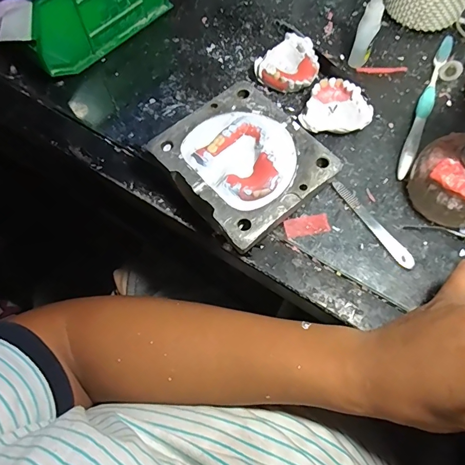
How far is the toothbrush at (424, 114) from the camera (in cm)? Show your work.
Opposite edges: (450, 35), (398, 180)
Physical size parallel to the image plane ≈ 15.7 cm
Size in the image = √((450 − 398)² + (180 − 35)²) = 154 px
Focal length ≈ 400 px
Depth = focal length × physical size / size in the image = 400 × 15.7 / 154 = 40.8 cm
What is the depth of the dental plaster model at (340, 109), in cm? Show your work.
Opposite edges: (298, 115), (373, 115)
Physical size parallel to the image plane ≈ 7.4 cm
Size in the image = 373 − 298 = 75 px
Depth = focal length × physical size / size in the image = 400 × 7.4 / 75 = 39.5 cm
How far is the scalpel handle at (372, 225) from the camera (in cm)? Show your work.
Opposite edges: (335, 179), (412, 268)
Physical size parallel to the image plane ≈ 10.5 cm
Size in the image = √((412 − 335)² + (268 − 179)²) = 118 px
Depth = focal length × physical size / size in the image = 400 × 10.5 / 118 = 35.6 cm
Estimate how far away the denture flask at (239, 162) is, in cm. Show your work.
Opposite edges: (200, 107), (293, 212)
Physical size parallel to the image plane ≈ 12.5 cm
Size in the image = √((293 − 200)² + (212 − 107)²) = 140 px
Depth = focal length × physical size / size in the image = 400 × 12.5 / 140 = 35.7 cm
